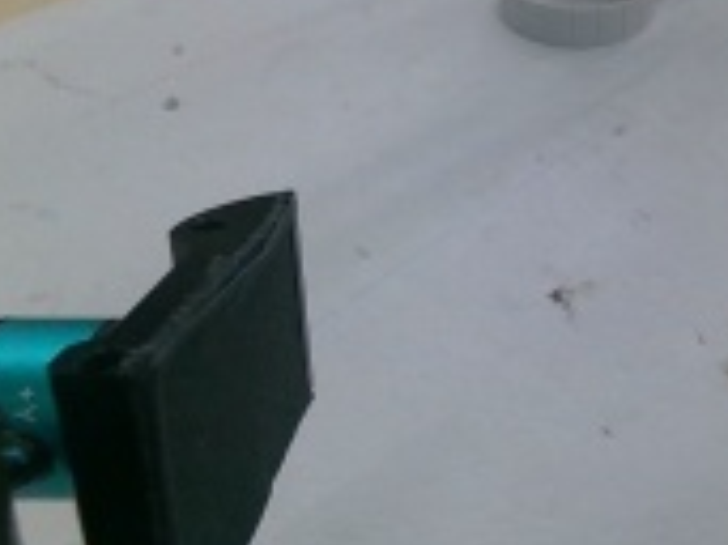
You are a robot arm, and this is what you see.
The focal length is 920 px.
Between the point at (708, 31) and the point at (530, 444), the more distant from the lens is the point at (708, 31).
The point at (662, 432) sits 21 cm from the camera.
The camera is separated from the point at (334, 508) by 21 cm.
The point at (261, 159) has a depth from the camera of 30 cm.
The camera sees the point at (500, 134) at a depth of 29 cm.
Measured in 3D, the distance from the point at (500, 134) to the point at (530, 444) is 12 cm.
Going straight from the point at (261, 159) to the point at (662, 329) covers 14 cm.
In this image, the depth of the point at (662, 329) is roughly 23 cm.
